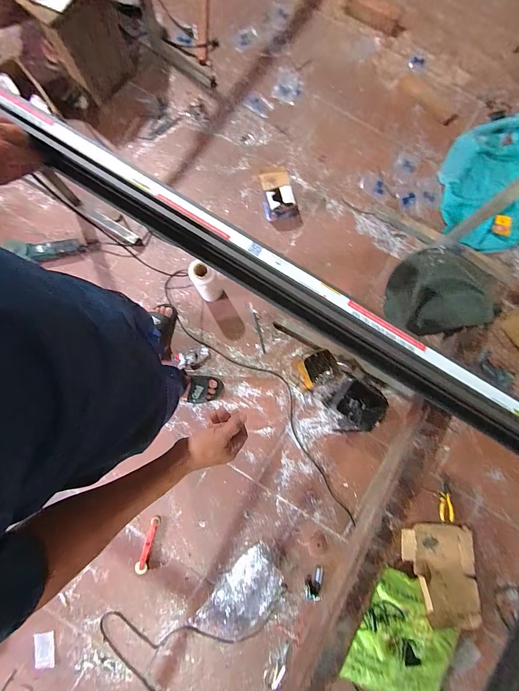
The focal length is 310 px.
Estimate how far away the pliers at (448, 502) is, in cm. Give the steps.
Edges: (444, 482), (450, 523)
Physical size across the line of sight ≈ 16.5 cm
Apparent size = √((450 − 444)² + (523 − 482)²) = 41 px
Depth = focal length × physical size ÷ apparent size = 310 × 16.5 ÷ 41 = 124.8 cm
